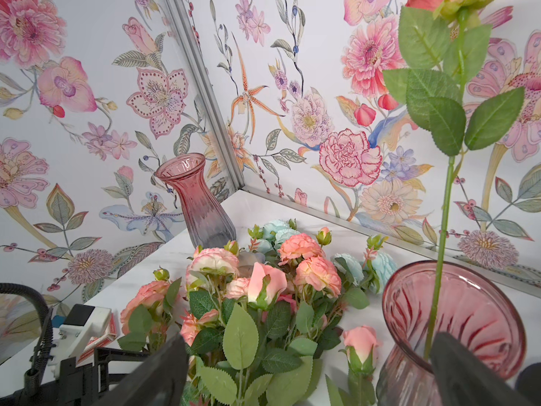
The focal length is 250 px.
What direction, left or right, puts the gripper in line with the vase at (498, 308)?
right
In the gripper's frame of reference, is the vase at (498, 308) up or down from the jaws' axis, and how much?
down 0.063 m
